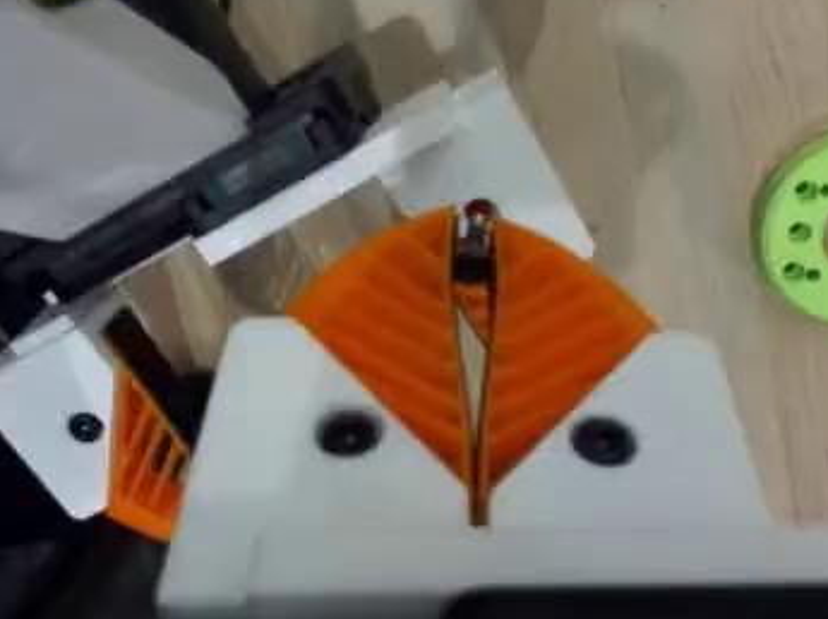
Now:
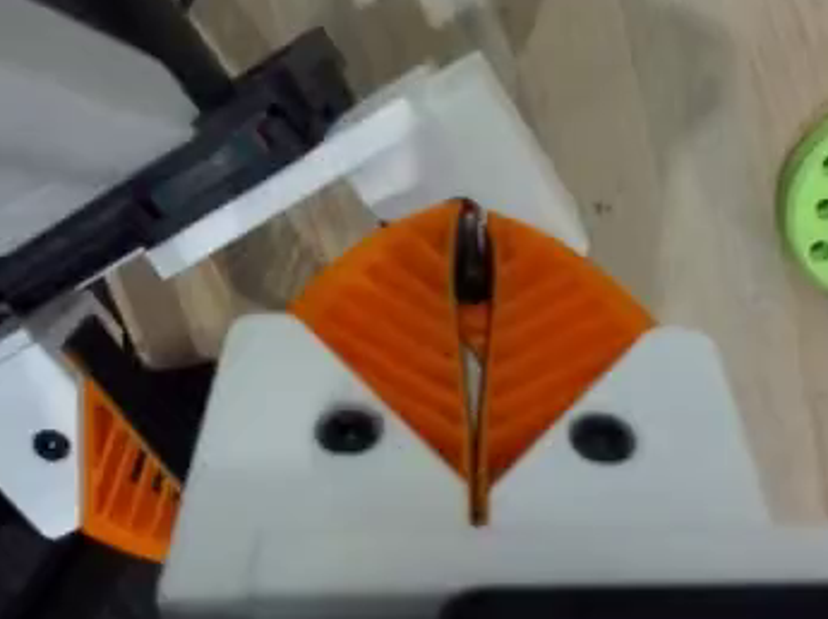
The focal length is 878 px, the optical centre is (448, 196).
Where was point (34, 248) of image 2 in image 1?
[91, 235]
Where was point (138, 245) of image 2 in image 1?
[185, 235]
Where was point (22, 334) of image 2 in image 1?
[65, 319]
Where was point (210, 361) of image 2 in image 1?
[207, 369]
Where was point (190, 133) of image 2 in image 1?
[244, 131]
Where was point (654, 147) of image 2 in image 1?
[639, 172]
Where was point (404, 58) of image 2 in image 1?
[411, 78]
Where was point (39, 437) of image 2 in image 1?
[75, 419]
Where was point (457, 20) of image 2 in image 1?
[459, 46]
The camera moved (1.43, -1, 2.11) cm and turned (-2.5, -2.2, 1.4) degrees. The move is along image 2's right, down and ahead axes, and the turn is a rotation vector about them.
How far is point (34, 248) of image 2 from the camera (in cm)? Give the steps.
Same point in image 1: (91, 235)
Lens distortion: small
With the camera's turn undone = (91, 235) rotated by (2.5, 2.2, -1.4) degrees = (131, 205)
Parallax in x = 131 − 34 = 97 px
Pixels from centre = 131 − 448 = -317 px
Depth = (focal length × move right − pixels from centre × move ahead) / parallax = (878 × 1.43 − (-317) × 2.11) / 97 = (1255.54 − (-668.87)) / 97 = 1924.41 / 97 = 19.8 cm
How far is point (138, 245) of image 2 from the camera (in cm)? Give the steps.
Same point in image 1: (185, 235)
Lens distortion: small
With the camera's turn undone = (185, 235) rotated by (2.5, 2.2, -1.4) degrees = (222, 202)
Parallax in x = 222 − 138 = 84 px
Pixels from centre = 222 − 448 = -226 px
Depth = (focal length × move right − pixels from centre × move ahead) / parallax = (878 × 1.43 − (-226) × 2.11) / 84 = (1255.54 − (-476.86)) / 84 = 1732.4 / 84 = 20.6 cm
